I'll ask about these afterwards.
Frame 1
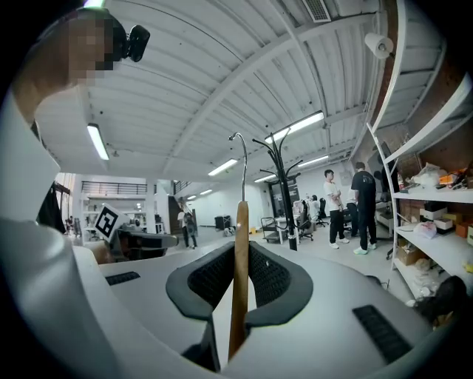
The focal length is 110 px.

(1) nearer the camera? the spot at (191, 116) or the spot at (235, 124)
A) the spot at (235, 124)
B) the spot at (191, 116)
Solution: B)
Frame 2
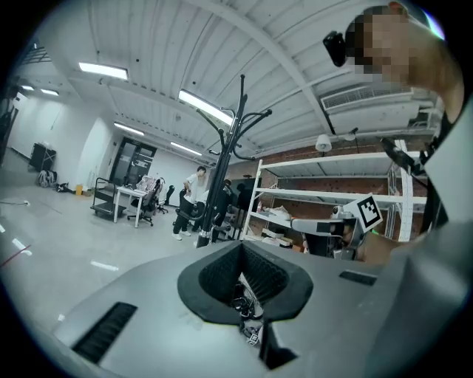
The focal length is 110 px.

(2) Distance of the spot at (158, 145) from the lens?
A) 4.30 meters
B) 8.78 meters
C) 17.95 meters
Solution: A)
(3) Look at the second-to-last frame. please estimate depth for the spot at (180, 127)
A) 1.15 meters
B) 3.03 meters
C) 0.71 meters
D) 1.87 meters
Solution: D)
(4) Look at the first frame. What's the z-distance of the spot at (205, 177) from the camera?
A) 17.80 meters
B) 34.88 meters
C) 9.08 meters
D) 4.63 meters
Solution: D)
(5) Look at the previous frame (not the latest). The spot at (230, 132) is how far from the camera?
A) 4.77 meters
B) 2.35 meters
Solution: B)
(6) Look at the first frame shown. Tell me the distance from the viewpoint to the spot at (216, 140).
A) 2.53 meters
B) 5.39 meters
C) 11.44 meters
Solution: A)
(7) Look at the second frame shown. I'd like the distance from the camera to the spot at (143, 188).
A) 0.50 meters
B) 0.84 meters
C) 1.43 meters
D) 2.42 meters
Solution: D)
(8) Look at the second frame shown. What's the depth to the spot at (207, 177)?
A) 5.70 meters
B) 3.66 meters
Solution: A)
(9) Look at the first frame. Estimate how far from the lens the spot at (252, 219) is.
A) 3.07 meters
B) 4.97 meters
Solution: B)
